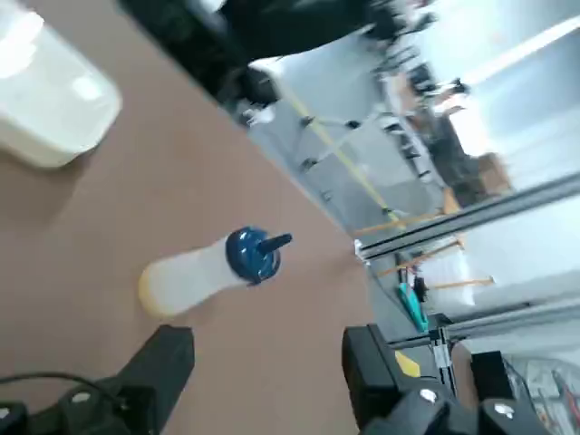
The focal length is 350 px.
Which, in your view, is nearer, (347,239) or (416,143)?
(347,239)

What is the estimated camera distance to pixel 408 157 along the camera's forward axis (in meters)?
2.857

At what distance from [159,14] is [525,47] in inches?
210.18

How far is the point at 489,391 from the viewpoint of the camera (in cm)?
134.7

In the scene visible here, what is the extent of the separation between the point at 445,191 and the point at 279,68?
162.6cm

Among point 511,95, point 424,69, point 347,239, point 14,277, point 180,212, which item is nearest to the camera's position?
point 14,277

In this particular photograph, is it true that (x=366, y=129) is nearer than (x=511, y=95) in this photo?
Yes

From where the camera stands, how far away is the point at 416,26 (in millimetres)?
5722

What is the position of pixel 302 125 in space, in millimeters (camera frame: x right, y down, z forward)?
(77, -782, 2862)

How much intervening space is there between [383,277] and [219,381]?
2.721 meters

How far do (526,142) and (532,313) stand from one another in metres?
3.631

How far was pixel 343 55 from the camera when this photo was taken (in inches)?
177.72

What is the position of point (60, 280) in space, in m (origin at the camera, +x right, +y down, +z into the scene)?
(-0.230, 0.059, 0.343)

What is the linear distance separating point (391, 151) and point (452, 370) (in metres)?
1.799

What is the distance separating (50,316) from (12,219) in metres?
0.099

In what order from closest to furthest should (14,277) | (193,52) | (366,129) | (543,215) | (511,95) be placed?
(14,277) → (193,52) → (366,129) → (543,215) → (511,95)

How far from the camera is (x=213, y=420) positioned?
422 millimetres

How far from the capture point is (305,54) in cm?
344.4

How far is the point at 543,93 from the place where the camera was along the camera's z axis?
4.211 meters

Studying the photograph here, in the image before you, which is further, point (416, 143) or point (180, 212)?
point (416, 143)

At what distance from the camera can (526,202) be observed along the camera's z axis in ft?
2.416

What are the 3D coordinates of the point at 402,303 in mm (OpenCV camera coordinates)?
(976, 728, 3105)

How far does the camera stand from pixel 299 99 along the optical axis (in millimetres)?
2948
